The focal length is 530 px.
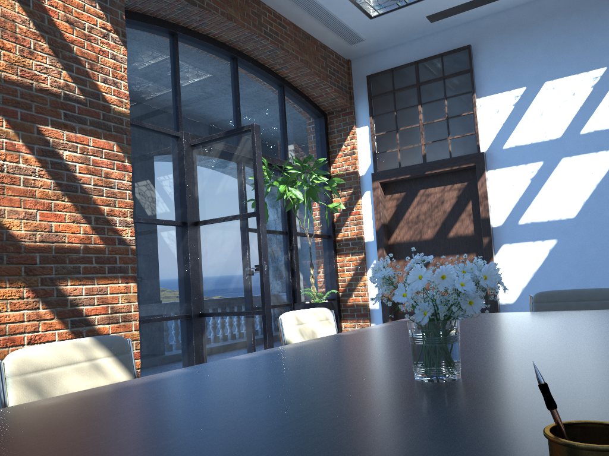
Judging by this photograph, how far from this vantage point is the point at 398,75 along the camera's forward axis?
6.55 m

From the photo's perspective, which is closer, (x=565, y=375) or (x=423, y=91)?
(x=565, y=375)

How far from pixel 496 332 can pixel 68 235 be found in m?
2.58

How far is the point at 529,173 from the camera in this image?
5.74 meters

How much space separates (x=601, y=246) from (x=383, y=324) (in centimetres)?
355

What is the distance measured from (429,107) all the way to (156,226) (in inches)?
143

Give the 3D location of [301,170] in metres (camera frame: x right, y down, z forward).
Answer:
(-0.03, -0.84, 5.59)

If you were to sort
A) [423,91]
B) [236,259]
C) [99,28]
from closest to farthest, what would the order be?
[99,28], [236,259], [423,91]

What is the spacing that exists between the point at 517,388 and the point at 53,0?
11.8ft

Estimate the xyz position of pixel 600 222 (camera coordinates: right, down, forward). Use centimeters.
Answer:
(301, -27, 536)

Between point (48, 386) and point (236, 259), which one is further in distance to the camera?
point (236, 259)

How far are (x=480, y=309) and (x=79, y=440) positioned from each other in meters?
0.83

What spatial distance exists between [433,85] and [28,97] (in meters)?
4.61

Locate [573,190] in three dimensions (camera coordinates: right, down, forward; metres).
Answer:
(2.80, -0.61, 5.50)

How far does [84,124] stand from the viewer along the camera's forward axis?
11.4ft

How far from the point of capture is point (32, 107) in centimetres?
318

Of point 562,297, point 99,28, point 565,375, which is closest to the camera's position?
point 565,375

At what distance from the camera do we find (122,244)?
11.9ft

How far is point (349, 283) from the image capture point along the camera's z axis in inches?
269

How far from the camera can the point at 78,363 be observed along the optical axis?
1.72m

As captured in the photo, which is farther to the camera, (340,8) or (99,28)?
(340,8)

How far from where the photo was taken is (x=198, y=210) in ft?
15.8

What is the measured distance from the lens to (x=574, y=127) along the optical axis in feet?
18.1
